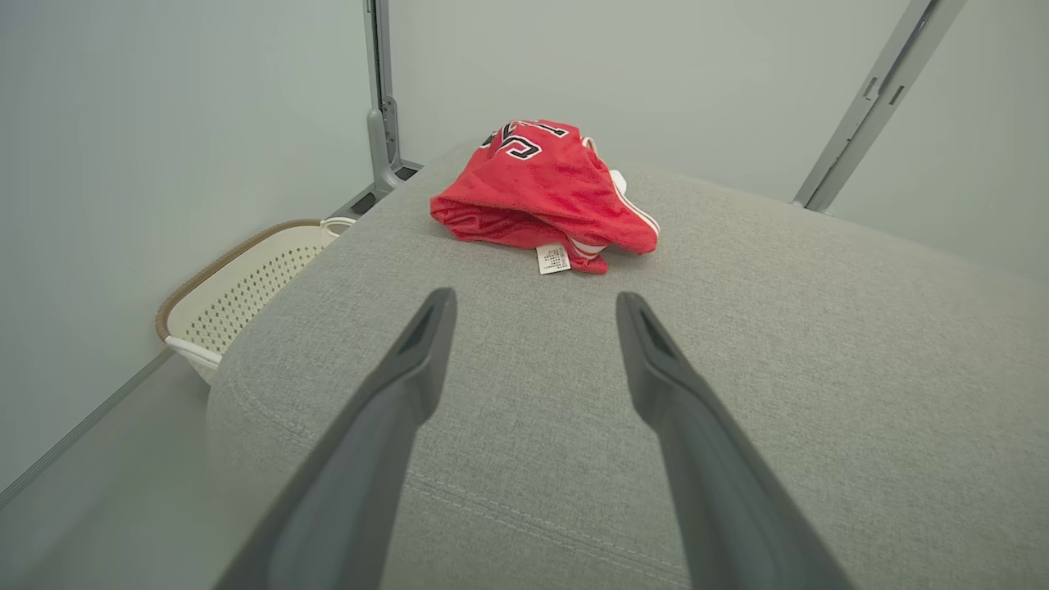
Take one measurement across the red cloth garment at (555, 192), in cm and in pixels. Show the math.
Real span ≈ 17.3 cm
Opposite edges: (465, 169), (653, 218)
Span in the image = √((653 − 465)² + (218 − 169)²) = 194 px
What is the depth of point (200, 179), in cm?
52.8
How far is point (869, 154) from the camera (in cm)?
78.1
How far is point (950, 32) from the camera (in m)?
0.632
